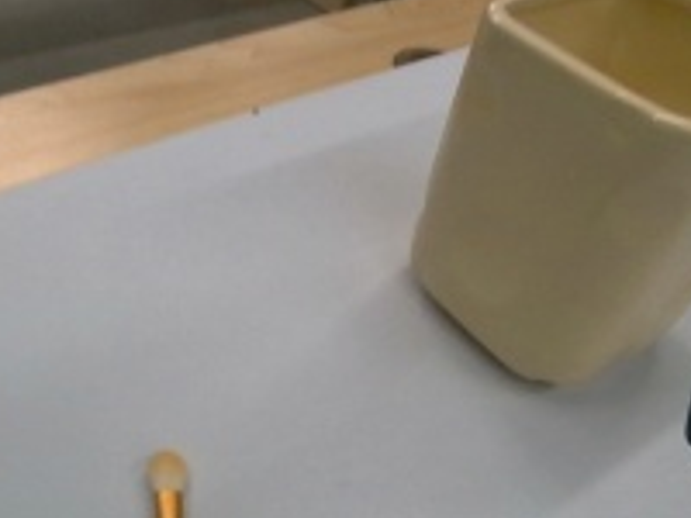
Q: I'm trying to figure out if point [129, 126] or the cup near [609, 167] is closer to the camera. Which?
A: cup near [609, 167]
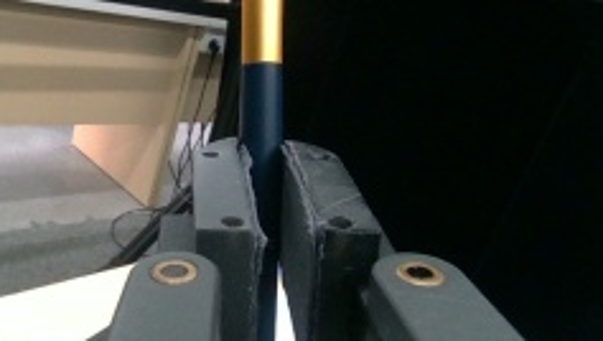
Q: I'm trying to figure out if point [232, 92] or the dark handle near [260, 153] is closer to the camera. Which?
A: dark handle near [260, 153]
